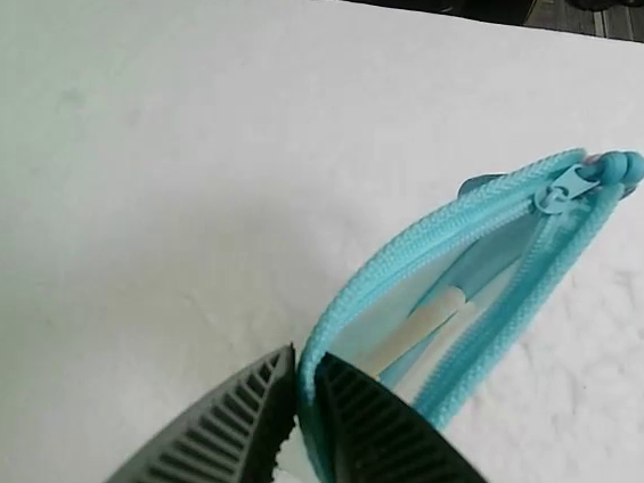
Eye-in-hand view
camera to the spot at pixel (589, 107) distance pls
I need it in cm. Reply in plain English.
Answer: Roughly 41.6 centimetres from the viewpoint.
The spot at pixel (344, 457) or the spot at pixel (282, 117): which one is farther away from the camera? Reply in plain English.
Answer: The spot at pixel (282, 117) is the more distant one.
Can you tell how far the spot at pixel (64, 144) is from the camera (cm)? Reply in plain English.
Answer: Estimated at 39.8 centimetres.
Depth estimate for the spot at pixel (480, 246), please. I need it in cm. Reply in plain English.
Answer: Roughly 16.7 centimetres from the viewpoint.
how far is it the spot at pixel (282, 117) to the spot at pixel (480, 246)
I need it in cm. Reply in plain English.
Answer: About 27.5 centimetres.
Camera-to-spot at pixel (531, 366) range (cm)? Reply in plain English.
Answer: Roughly 33.1 centimetres from the viewpoint.
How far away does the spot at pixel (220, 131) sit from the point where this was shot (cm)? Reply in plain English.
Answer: Around 40.4 centimetres.
